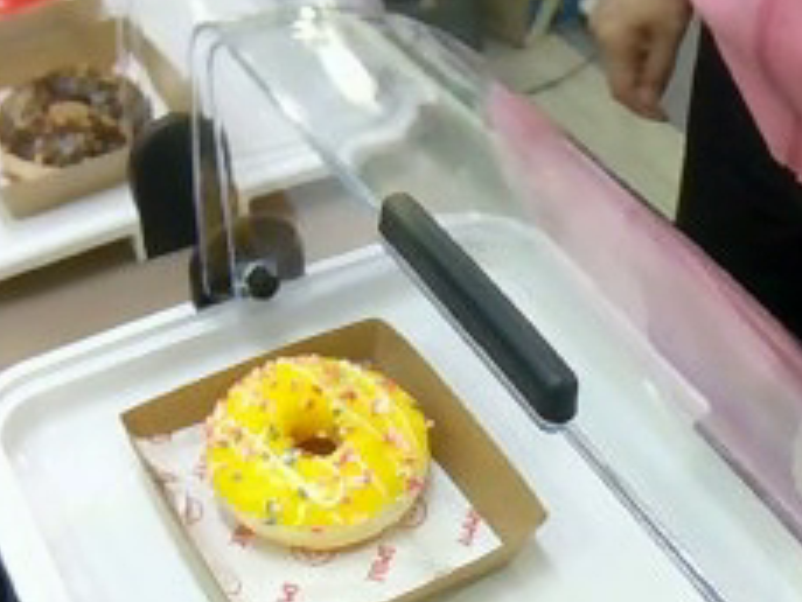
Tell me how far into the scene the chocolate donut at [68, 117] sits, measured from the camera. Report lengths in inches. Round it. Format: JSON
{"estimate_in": 27}
